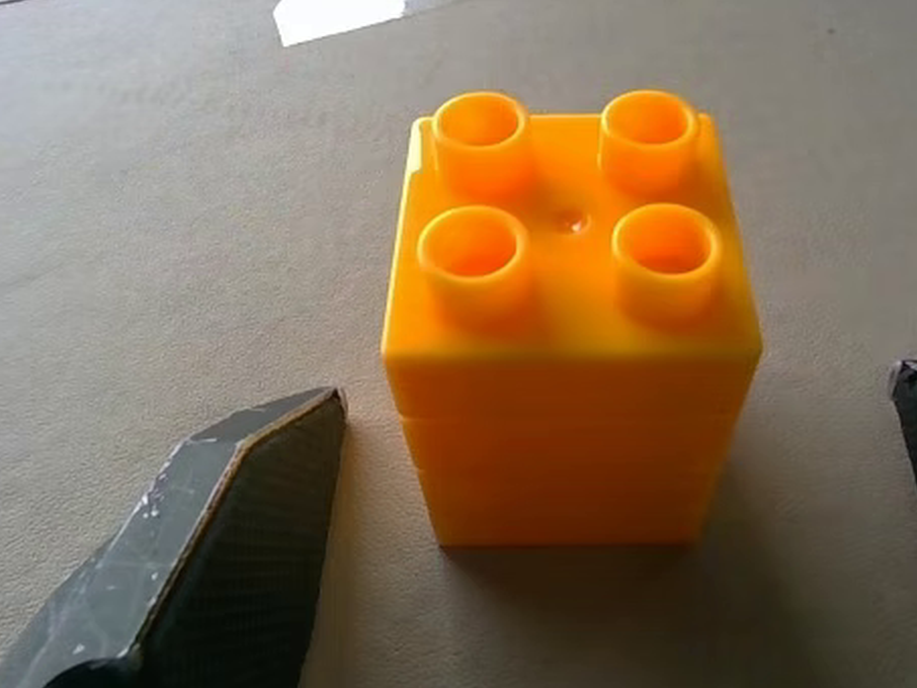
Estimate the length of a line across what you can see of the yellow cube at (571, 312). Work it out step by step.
Physical span ≈ 4.8 cm
Endpoints: (571, 116), (571, 545)
Apparent span = 545 − 116 = 429 px
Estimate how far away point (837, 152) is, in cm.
13.5
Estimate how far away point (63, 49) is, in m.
0.164
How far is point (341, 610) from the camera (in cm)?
9.1
